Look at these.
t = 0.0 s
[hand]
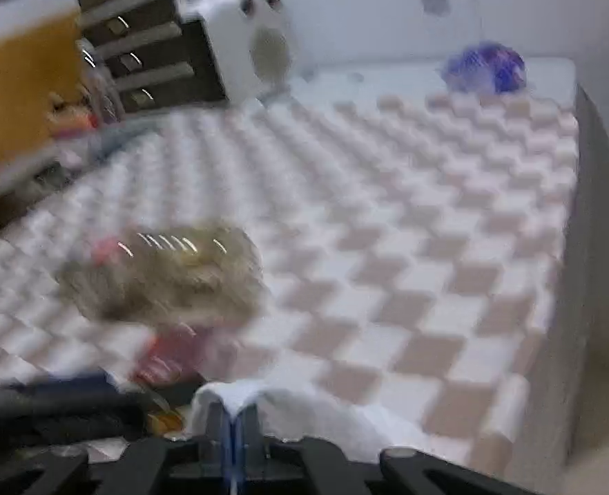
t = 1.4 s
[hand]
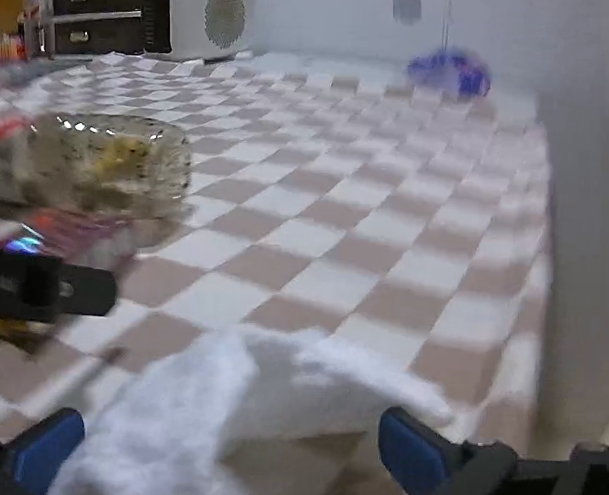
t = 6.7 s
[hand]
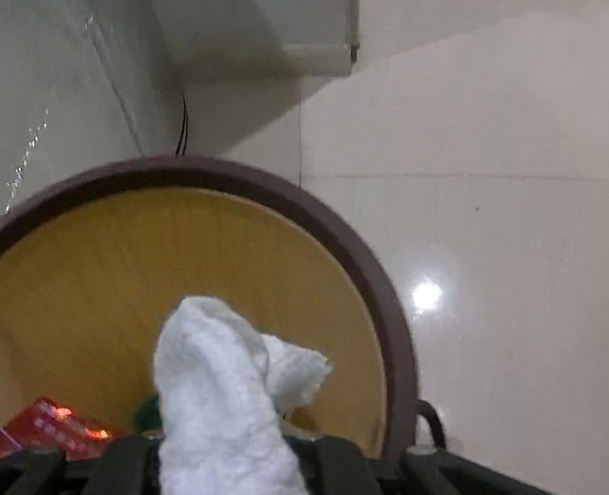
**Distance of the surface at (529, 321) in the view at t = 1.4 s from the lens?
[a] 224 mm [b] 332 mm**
[a]

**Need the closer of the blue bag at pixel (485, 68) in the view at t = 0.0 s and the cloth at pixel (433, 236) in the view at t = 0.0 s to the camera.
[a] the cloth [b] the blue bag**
[a]

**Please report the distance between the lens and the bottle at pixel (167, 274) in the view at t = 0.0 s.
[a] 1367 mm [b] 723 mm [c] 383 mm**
[c]

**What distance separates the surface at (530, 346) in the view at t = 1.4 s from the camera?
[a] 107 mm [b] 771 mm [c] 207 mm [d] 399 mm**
[c]

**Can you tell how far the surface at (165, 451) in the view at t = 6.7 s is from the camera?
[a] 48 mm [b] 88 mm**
[b]

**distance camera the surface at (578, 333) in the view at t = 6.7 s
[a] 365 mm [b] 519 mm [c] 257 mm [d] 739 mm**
[d]

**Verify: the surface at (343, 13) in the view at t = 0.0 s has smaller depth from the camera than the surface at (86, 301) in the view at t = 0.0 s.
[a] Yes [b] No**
[b]

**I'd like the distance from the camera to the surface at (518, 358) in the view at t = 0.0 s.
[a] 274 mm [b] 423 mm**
[a]

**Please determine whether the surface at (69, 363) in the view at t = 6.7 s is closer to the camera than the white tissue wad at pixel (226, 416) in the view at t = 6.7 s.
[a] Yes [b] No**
[b]

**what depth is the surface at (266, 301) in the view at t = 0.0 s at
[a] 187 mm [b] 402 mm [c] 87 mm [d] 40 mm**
[b]

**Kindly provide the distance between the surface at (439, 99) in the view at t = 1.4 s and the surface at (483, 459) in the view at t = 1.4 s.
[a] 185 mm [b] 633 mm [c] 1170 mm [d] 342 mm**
[b]

